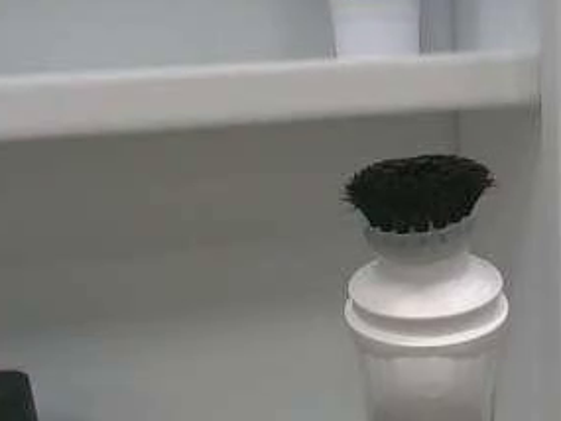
range to the point at (117, 213) ... 33.6 cm
the point at (264, 384) camera distance ... 35.2 cm
proximity winner the point at (229, 150) vs the point at (416, 93) ... the point at (416, 93)
the point at (337, 91) depth from viewpoint ... 24.6 cm
the point at (264, 384) ↔ the point at (337, 91) distance ... 15.9 cm
point-to-point distance the point at (117, 213)–the point at (58, 235) ... 2.5 cm
the point at (58, 235) distance from viewpoint ... 33.4 cm
camera range to the point at (111, 311) ... 34.1 cm
